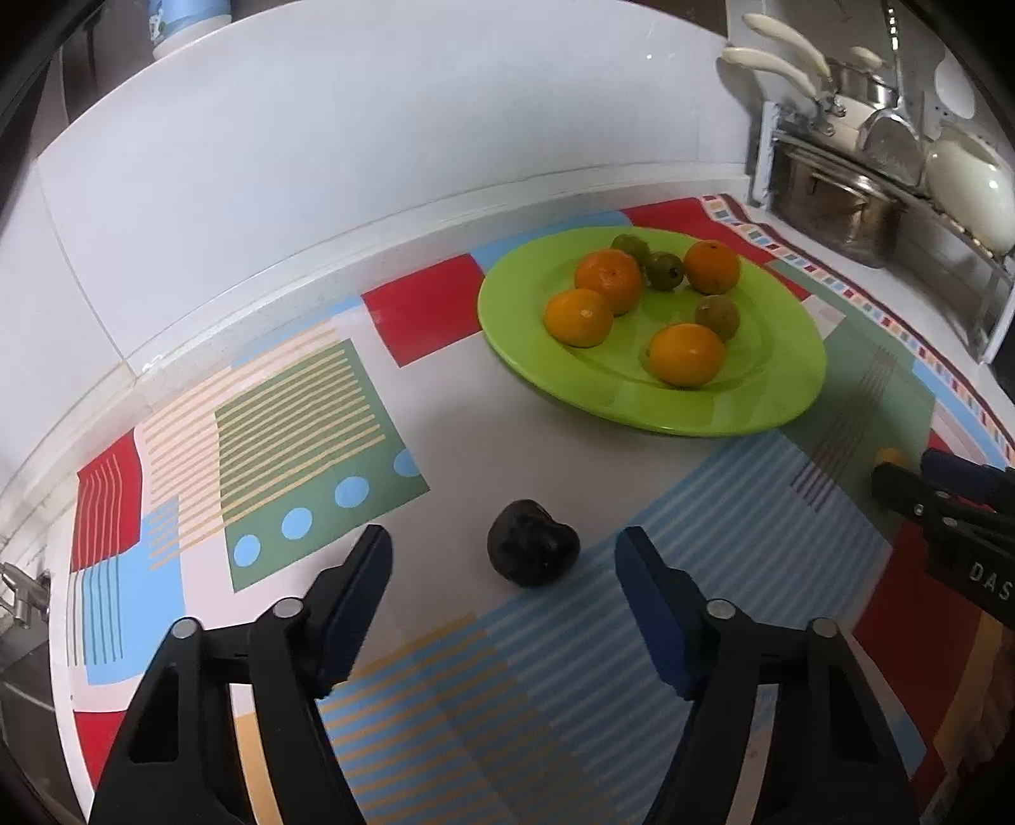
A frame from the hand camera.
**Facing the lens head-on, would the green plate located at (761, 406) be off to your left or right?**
Left

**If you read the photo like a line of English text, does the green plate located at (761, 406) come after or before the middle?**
After

